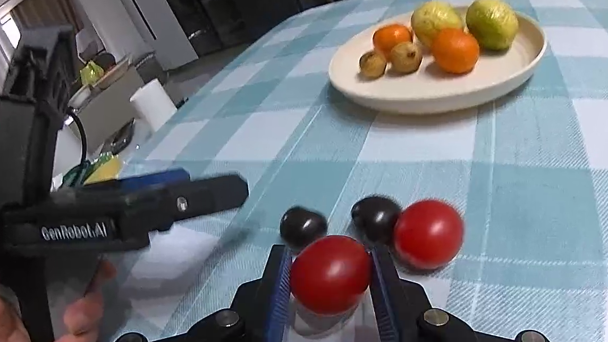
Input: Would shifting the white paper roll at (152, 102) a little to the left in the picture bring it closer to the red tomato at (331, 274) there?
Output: No.
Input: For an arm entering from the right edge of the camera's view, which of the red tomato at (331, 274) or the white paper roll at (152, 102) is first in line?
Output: The red tomato.
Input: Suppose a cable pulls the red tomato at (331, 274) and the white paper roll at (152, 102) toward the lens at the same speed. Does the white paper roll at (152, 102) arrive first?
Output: No.
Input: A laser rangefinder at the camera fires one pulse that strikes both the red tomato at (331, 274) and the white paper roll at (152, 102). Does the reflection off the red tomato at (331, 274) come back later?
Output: No.
